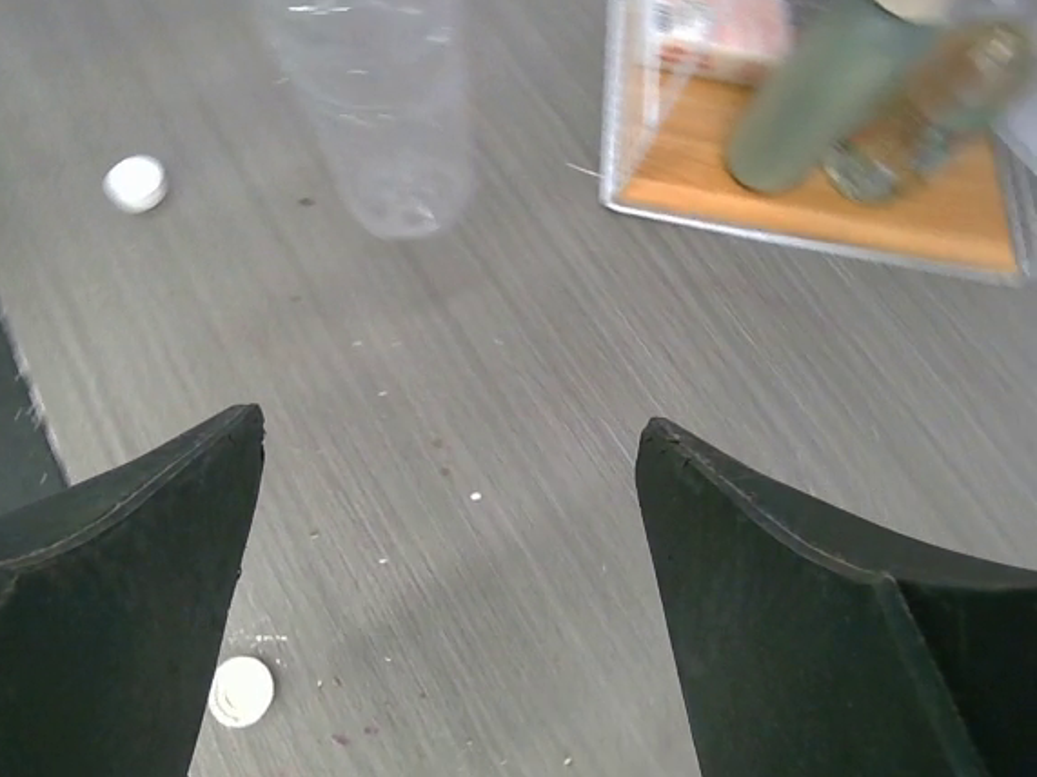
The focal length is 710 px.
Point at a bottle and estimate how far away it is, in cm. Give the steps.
Pixel: (852, 55)
Edge pixels: (813, 23), (888, 94)
Span in pixels = √((888 - 813)² + (94 - 23)²) = 103 px
Actual span ≈ 6.0 cm
Depth = focal length × actual span / span in pixels = 710 × 6.0 / 103 = 41.4 cm
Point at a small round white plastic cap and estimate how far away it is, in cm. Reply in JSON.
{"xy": [244, 681], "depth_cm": 34.9}
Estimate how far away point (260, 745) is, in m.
0.34
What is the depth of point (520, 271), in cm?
45.8
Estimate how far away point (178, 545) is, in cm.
10.8
